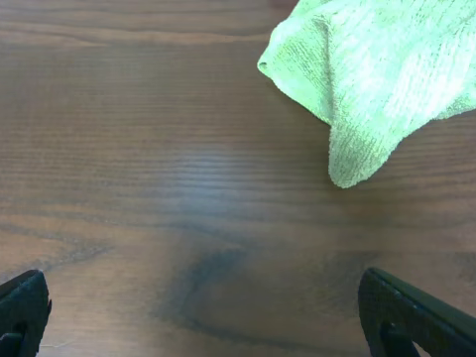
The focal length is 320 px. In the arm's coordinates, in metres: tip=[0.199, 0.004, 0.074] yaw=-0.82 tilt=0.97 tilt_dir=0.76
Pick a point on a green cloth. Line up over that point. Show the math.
Green cloth: at (390, 64)
Where the gripper would land: (202, 329)
Offset right in the image ≈ 0.113 m
Offset up in the image ≈ 0.138 m
Image right, in the arm's axes = (cos(yaw), sin(yaw)) = (cos(-0.82), sin(-0.82)) = (0.682, -0.731)
Image up, in the arm's axes = (-sin(yaw), cos(yaw)) = (0.731, 0.682)
Move = offset right · image right + offset up · image up = 0.113 · (0.682, -0.731) + 0.138 · (0.731, 0.682) = (0.178, 0.012) m
Goal = tip + move = (0.199, 0.004) + (0.178, 0.012) = (0.377, 0.016) m
Distance to move = √(0.178² + 0.012²) = 0.178 m
Lined up before the move (within 0.02 m)? 0.178 ≥ 0.02, so no
